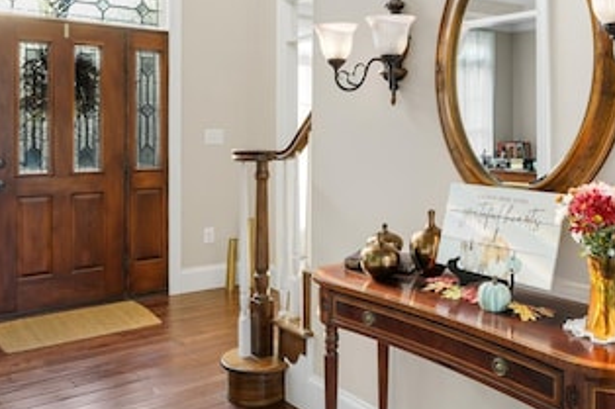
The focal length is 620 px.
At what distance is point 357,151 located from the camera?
2.68 m

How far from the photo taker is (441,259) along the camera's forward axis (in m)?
2.17

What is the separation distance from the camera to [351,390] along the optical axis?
282cm

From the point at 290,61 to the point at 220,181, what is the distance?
1140mm

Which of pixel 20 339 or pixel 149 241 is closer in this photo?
pixel 20 339

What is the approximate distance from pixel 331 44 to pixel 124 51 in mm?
2630

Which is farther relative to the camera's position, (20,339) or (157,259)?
(157,259)

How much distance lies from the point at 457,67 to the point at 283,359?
1.75 meters

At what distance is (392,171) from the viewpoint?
8.23 ft

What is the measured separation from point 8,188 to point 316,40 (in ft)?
8.81

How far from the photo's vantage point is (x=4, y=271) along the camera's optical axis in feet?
14.4

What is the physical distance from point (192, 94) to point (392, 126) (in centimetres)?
282

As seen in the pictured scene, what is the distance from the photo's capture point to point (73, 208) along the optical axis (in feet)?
15.1

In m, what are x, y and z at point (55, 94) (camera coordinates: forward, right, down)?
(4.42, -1.76, -0.78)

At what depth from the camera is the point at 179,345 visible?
3.98 m

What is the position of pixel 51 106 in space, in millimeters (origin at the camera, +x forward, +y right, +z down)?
(4418, -1781, -695)

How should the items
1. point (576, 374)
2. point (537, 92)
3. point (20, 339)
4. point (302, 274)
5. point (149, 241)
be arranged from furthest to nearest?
point (149, 241) → point (20, 339) → point (302, 274) → point (537, 92) → point (576, 374)

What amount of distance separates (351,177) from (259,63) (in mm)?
2727

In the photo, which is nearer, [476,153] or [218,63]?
[476,153]

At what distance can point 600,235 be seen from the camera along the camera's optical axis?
1467 millimetres

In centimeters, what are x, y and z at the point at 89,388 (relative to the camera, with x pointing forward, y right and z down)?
(337, -110, 92)

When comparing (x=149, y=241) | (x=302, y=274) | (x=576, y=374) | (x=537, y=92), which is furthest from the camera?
(x=149, y=241)

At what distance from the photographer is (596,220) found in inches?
56.9
